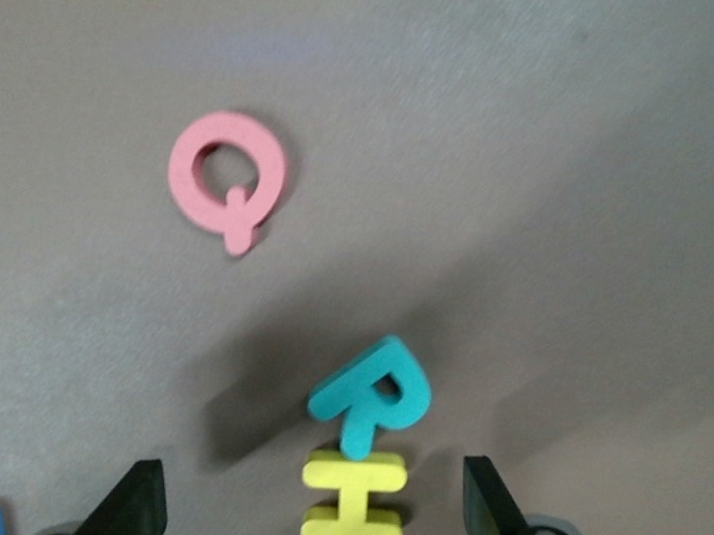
estimated depth of the point at (138, 227) (millimeters): 151
the point at (516, 215) distance to camera (millimeters): 149
range to the point at (357, 463) (millimeters): 154
the point at (660, 353) distance from viewpoint (millimeters): 155
depth of the point at (61, 237) (millimeters): 151
